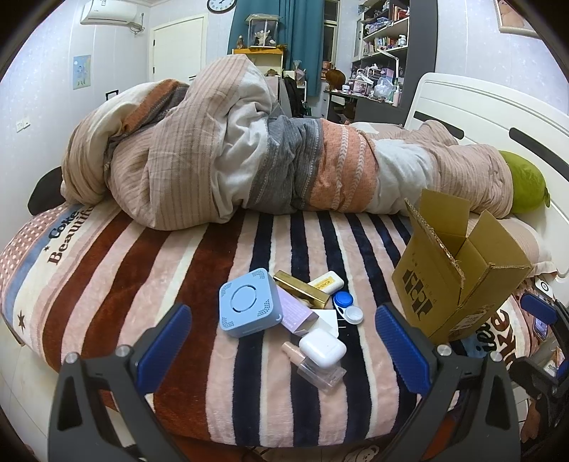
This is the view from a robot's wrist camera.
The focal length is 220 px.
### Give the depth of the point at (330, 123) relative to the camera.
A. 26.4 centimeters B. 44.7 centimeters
B. 44.7 centimeters

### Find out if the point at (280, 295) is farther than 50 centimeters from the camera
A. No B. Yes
A. No

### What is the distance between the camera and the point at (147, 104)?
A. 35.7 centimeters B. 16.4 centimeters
A. 35.7 centimeters

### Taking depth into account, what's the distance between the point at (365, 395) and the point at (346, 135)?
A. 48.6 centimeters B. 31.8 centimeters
A. 48.6 centimeters

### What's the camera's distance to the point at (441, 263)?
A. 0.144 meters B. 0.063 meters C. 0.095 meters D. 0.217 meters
D. 0.217 meters

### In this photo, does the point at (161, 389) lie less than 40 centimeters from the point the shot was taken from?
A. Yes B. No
A. Yes

